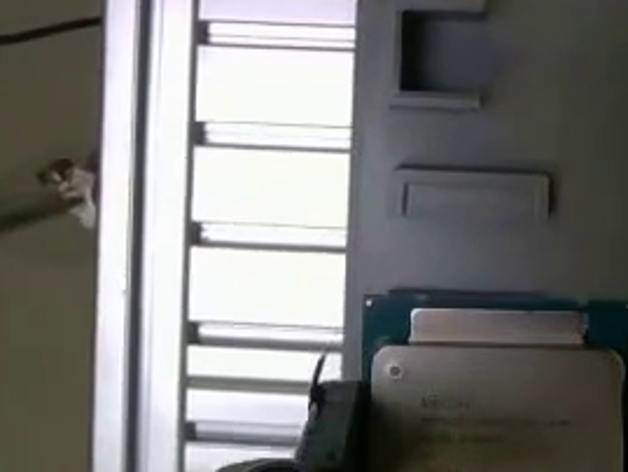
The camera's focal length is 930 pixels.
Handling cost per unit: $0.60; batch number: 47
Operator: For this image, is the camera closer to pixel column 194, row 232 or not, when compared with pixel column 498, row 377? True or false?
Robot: False.
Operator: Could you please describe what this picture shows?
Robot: A computer processor with a metal lid sits at the lower right by a grey plastic surface, next to a brightly lit slatted section and a pale metal rail.
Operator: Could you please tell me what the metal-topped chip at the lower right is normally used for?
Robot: Processing data in a computer
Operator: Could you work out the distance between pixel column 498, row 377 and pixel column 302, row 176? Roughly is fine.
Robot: 22 cm.
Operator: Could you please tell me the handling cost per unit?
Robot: The handling cost is $0.60 per unit.
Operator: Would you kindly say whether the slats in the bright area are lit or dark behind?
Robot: Brightly lit
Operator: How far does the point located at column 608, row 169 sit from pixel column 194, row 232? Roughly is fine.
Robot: 16 cm.
